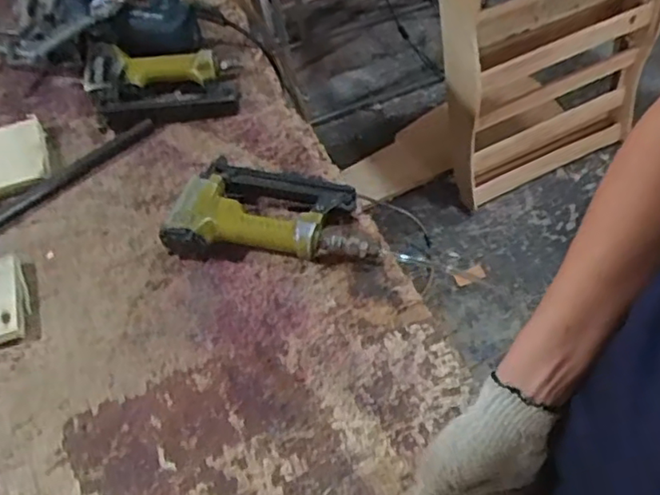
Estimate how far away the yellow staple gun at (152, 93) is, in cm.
82.0
